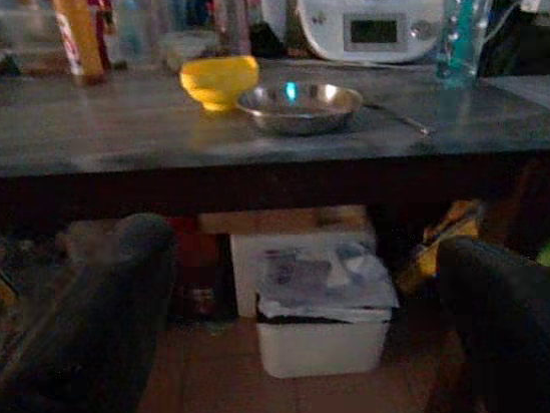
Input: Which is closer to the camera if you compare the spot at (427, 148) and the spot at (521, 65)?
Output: spot at (427, 148)
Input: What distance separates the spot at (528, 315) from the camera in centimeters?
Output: 6.6
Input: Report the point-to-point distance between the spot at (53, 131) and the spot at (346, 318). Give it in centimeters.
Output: 66.5
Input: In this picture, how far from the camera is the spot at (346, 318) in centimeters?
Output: 88.8
